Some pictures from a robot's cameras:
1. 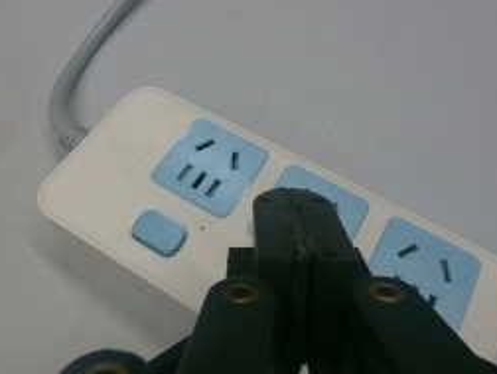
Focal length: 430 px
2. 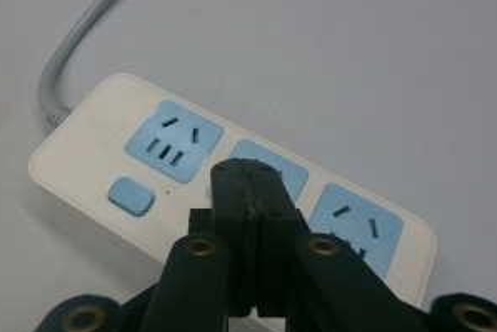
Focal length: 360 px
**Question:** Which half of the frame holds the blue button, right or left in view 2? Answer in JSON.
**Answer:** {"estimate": "left"}

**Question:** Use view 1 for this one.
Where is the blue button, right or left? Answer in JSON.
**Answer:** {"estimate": "left"}

